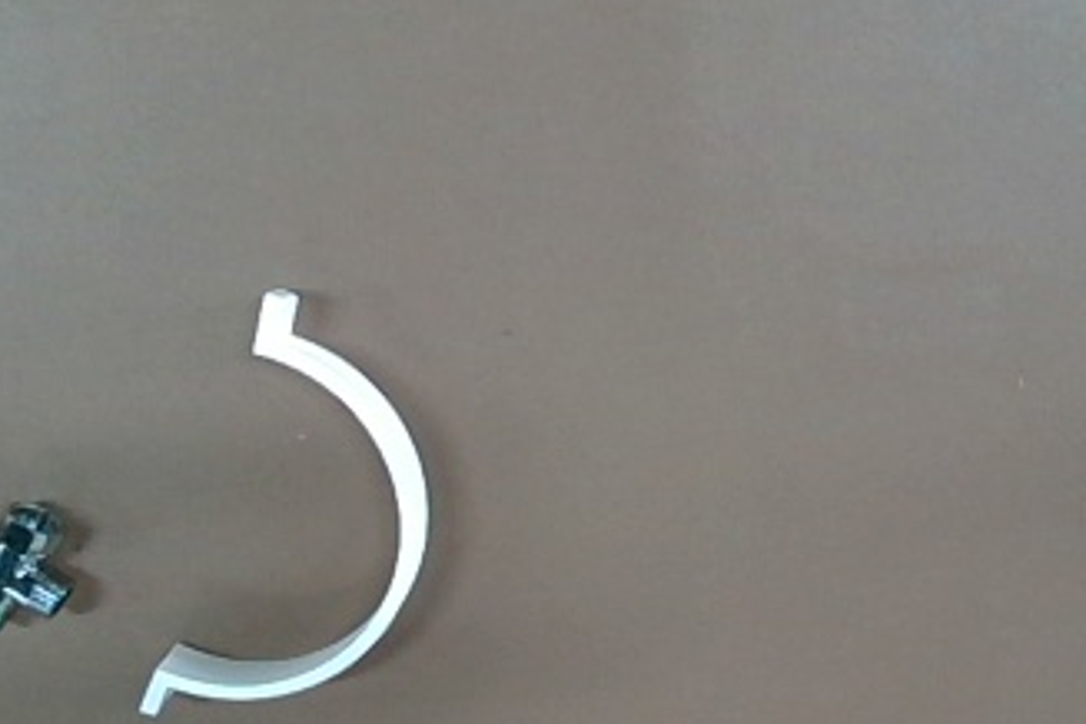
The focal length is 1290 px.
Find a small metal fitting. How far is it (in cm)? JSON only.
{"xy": [18, 579], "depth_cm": 55.2}
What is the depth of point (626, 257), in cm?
53.7
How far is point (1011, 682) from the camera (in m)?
0.571
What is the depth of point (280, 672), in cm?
56.0
